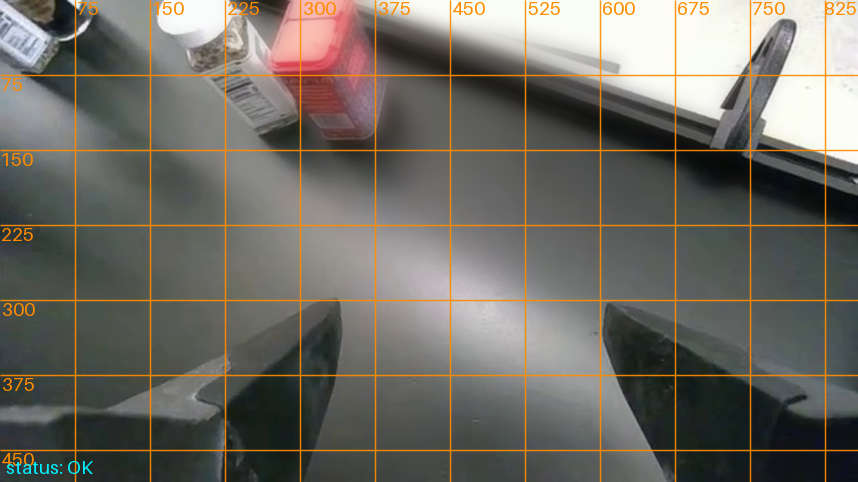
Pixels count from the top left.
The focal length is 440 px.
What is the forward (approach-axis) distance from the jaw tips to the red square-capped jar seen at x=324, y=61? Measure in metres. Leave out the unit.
0.202
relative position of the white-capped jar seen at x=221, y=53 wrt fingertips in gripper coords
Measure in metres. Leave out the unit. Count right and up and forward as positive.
[-0.157, +0.075, +0.225]
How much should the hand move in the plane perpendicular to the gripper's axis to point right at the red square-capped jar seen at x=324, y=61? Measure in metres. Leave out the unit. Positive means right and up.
[-0.081, +0.068]
